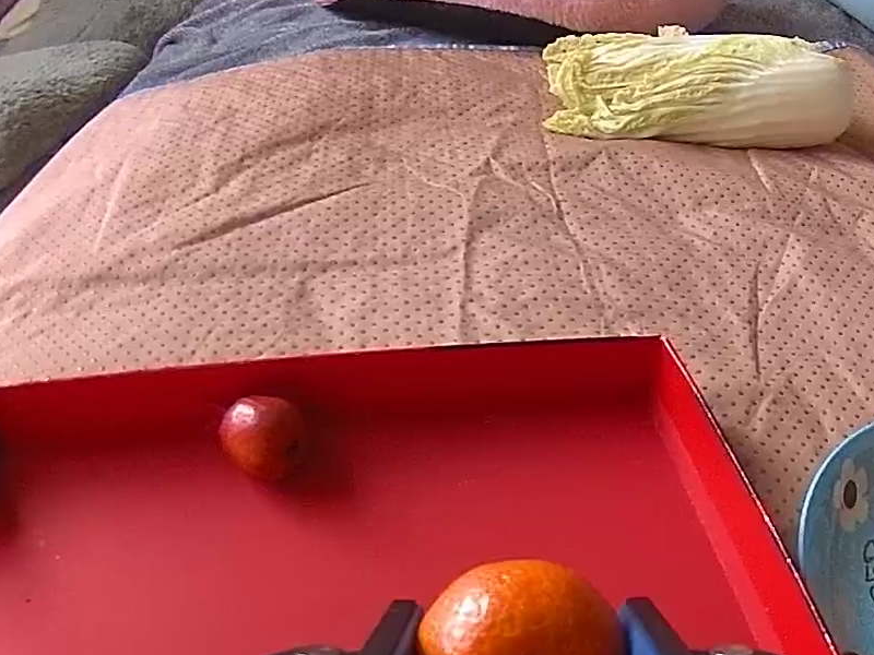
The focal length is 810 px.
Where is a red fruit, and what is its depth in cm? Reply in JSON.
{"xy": [263, 436], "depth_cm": 27.5}
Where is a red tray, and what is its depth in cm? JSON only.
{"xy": [66, 578], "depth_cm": 24.8}
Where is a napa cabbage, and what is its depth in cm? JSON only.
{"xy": [701, 87], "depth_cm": 48.2}
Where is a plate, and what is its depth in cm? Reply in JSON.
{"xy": [864, 501], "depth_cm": 30.3}
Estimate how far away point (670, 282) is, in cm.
40.2
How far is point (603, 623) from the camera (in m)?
0.13
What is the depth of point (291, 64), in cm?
53.8
